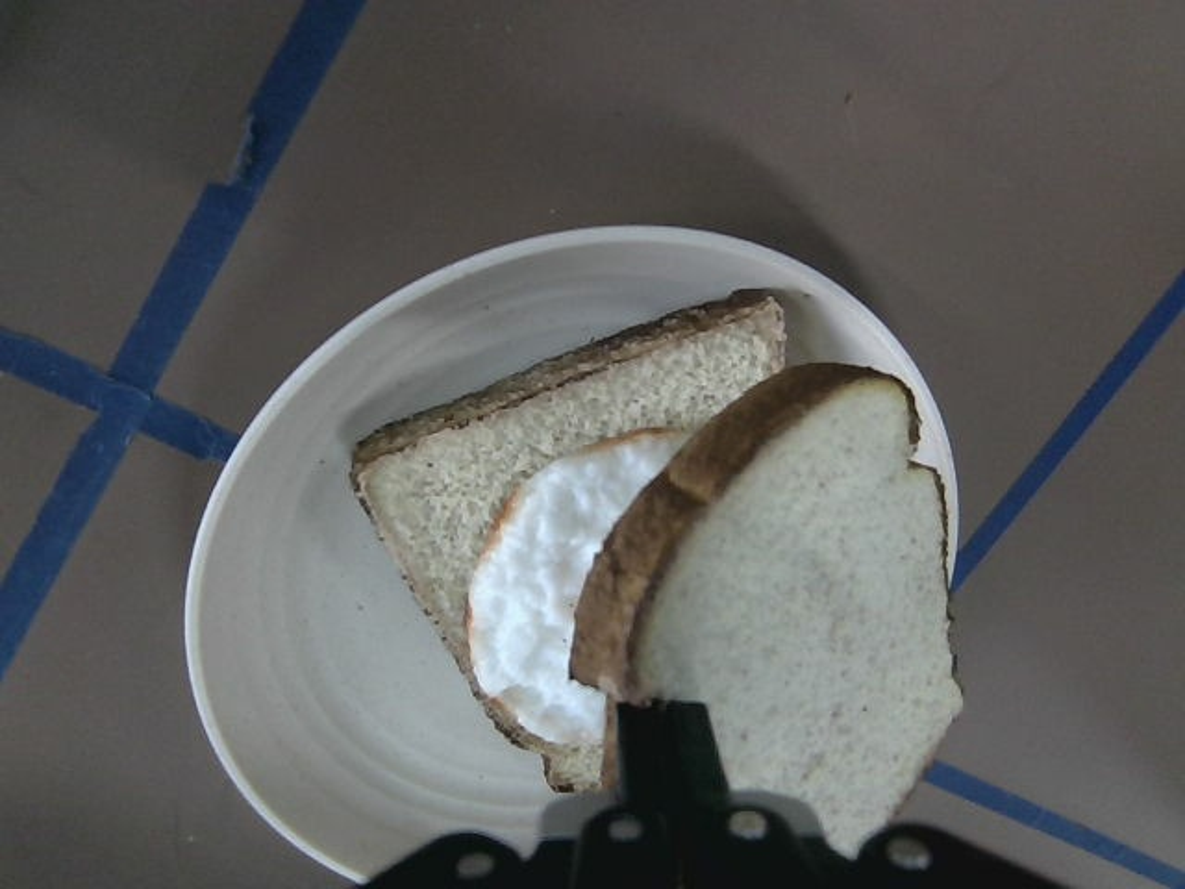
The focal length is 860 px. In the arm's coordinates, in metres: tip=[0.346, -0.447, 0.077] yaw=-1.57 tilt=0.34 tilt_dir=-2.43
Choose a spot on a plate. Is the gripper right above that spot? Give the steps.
Plate: pixel (343, 721)
Where the gripper would land: (592, 602)
Error right in the image ≈ -0.065 m
Error up in the image ≈ -0.039 m
Image right, in the arm's axes = (cos(yaw), sin(yaw)) = (cos(-1.57), sin(-1.57)) = (0.001, -1.000)
Image up, in the arm's axes = (-sin(yaw), cos(yaw)) = (1.000, 0.001)
Move = error right * image right + error up * image up = -0.065 * (0.001, -1.000) + (-0.039) * (1.000, 0.001) = (-0.039, 0.065) m
New position = tip + move = (0.346, -0.447) + (-0.039, 0.065) = (0.307, -0.382) m
Distance to move = sqrt((-0.039)^2 + 0.065^2) = 0.076 m
Lined up (within 0.02 m)? 0.076 >= 0.02, so no
